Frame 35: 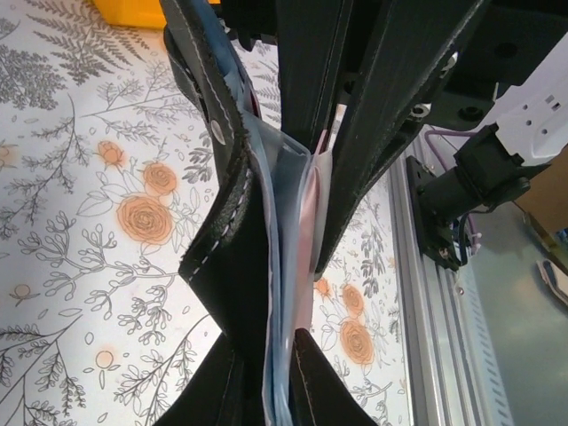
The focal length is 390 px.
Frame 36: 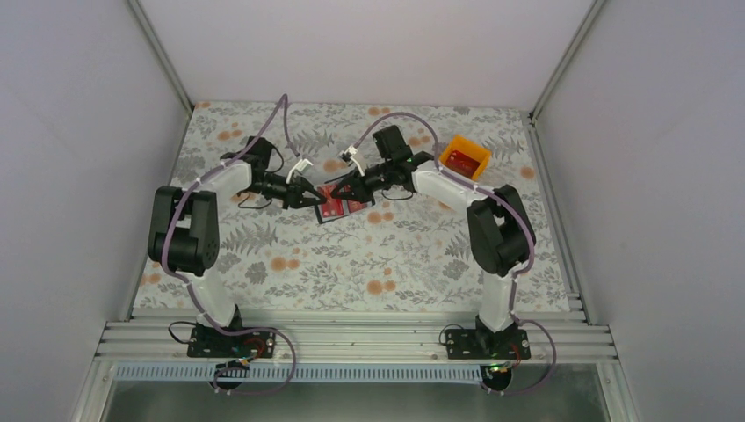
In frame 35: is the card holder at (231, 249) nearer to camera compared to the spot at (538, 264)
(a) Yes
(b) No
a
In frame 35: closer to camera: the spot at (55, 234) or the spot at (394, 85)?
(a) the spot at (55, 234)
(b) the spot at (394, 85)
b
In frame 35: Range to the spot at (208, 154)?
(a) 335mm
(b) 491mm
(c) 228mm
a
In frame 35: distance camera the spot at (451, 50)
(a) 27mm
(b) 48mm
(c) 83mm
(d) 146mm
c
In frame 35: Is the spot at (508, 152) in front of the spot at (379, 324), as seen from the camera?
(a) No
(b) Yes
a
